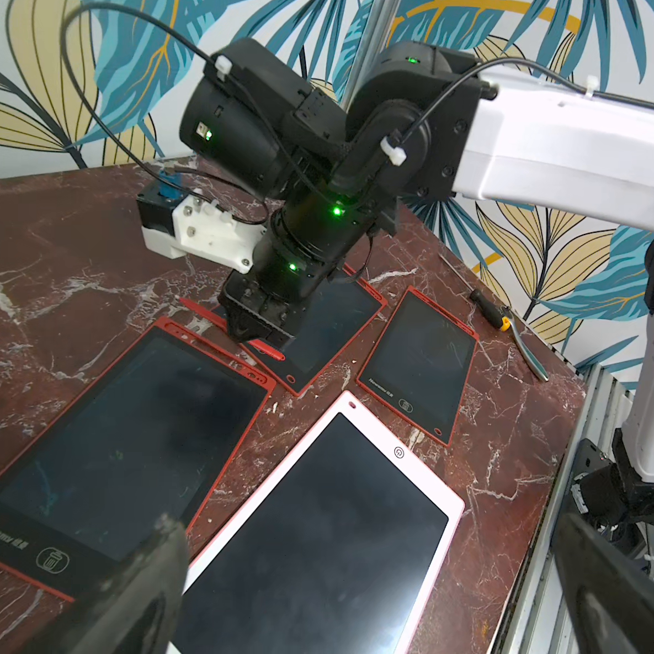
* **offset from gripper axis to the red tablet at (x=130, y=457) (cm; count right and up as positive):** (-21.0, -15.7)
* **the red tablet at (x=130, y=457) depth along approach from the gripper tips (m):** 0.176
